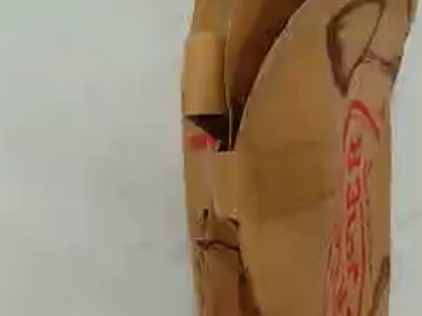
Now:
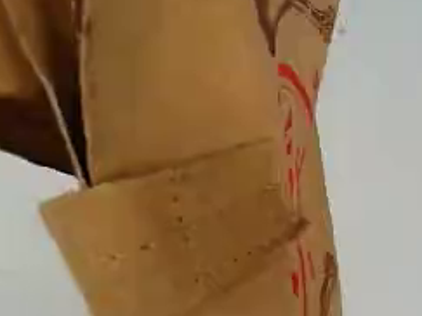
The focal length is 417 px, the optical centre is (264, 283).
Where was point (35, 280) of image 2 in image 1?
out of view
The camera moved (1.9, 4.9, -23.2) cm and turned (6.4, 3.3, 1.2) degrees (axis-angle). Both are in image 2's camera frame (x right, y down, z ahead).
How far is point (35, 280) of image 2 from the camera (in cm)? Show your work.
In image 1: out of view, so can't triangulate
Depth by eye ≈ 63.3 cm
